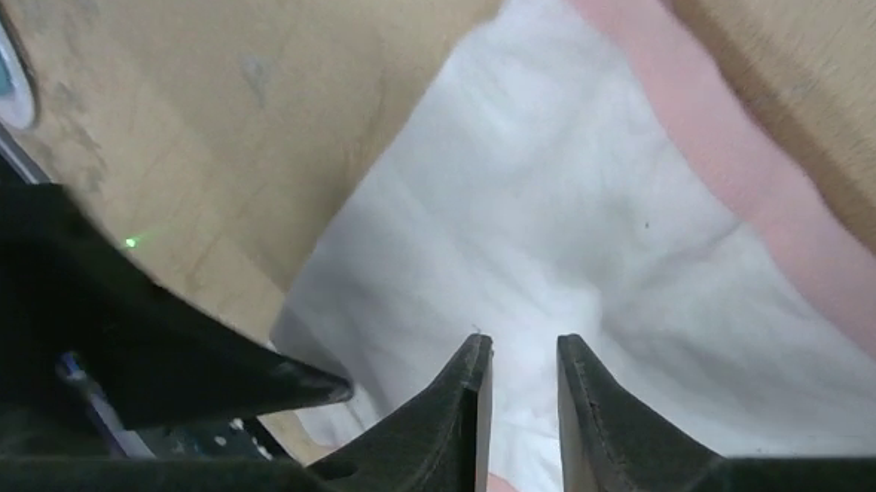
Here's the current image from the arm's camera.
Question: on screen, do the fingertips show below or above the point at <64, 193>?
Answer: below

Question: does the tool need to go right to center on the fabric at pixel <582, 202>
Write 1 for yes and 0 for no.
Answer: 1

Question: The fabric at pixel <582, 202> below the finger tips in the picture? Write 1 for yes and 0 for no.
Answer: 0

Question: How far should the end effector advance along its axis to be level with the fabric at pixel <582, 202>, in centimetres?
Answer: 3.4

